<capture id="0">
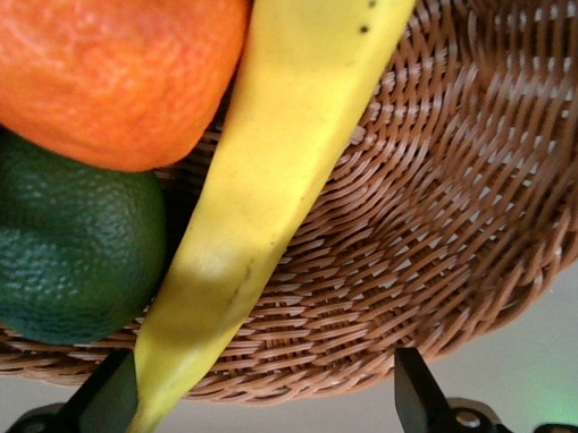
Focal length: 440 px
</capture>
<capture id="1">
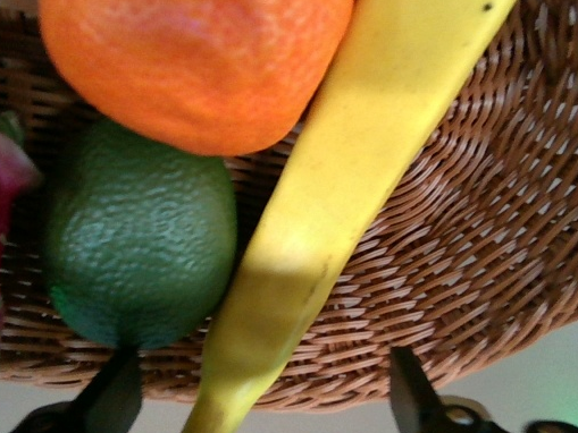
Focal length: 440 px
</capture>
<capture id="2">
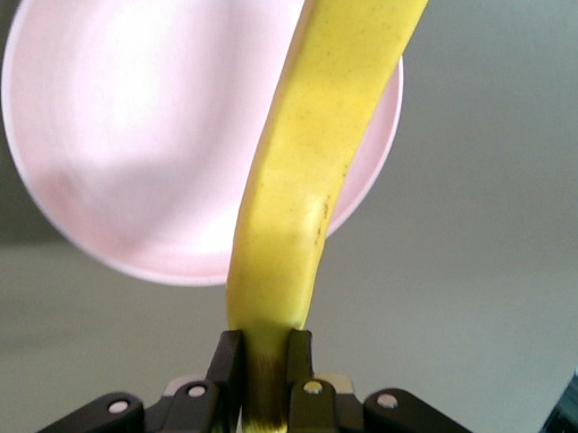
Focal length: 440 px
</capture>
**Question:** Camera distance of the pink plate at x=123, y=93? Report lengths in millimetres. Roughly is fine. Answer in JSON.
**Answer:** {"estimate_mm": 205}

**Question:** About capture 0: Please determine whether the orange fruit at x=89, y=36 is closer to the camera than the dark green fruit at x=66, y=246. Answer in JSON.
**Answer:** {"estimate": true}

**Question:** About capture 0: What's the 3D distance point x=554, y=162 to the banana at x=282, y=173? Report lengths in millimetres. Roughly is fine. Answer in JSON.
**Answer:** {"estimate_mm": 83}

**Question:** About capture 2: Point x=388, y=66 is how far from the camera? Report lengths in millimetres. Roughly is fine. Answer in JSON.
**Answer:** {"estimate_mm": 117}

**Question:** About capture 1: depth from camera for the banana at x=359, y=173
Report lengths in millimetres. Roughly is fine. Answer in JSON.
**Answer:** {"estimate_mm": 132}

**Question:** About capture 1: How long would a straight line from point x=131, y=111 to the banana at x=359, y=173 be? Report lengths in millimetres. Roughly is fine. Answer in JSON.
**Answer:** {"estimate_mm": 67}

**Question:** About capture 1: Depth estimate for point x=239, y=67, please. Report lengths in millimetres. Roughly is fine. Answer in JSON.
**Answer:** {"estimate_mm": 90}

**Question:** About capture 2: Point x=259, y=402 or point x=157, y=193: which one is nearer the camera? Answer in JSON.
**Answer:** {"estimate": "point x=259, y=402"}

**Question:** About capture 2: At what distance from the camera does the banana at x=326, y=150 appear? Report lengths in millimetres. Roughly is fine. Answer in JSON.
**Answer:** {"estimate_mm": 126}

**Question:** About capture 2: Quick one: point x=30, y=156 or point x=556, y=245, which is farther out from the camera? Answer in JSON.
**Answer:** {"estimate": "point x=556, y=245"}

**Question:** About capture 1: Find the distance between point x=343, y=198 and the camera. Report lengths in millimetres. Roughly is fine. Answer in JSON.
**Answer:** {"estimate_mm": 135}

